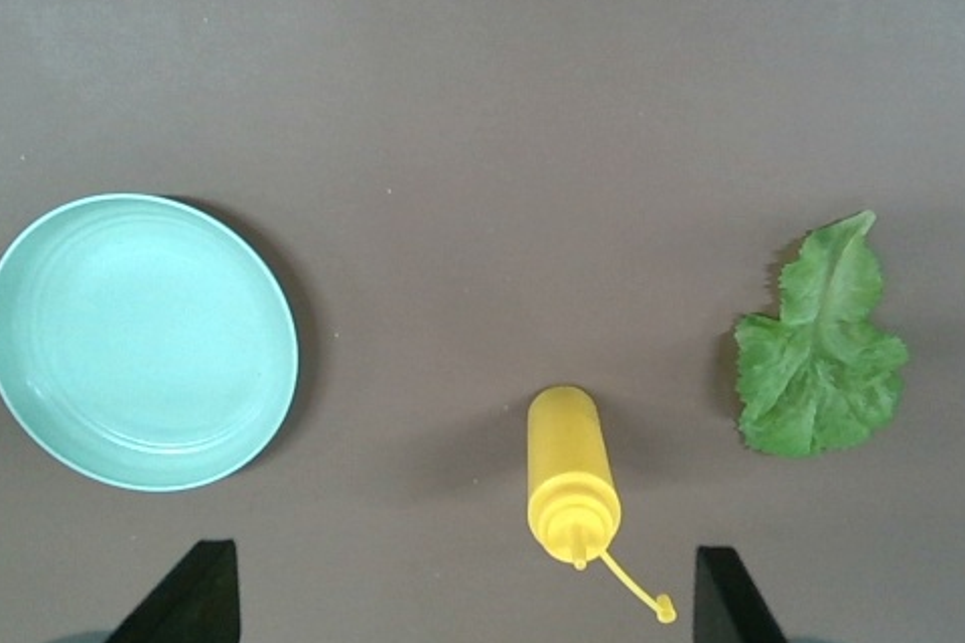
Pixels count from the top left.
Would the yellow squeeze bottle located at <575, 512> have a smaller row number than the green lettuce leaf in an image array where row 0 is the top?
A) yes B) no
B
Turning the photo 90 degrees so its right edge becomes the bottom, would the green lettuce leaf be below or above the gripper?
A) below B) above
A
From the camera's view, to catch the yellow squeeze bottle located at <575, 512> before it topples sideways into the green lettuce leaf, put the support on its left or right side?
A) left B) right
B
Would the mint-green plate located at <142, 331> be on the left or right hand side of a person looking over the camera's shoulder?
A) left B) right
A
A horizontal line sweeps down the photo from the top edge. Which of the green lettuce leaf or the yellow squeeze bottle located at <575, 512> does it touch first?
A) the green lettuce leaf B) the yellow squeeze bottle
A
